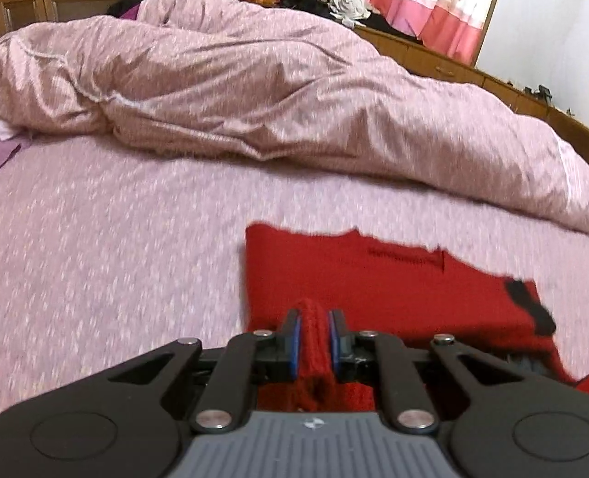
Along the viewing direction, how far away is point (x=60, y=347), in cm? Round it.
25cm
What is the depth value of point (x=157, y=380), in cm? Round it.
7cm
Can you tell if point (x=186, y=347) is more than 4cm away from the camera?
yes
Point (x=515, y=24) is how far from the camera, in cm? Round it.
201cm
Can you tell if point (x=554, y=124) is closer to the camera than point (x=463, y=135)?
no
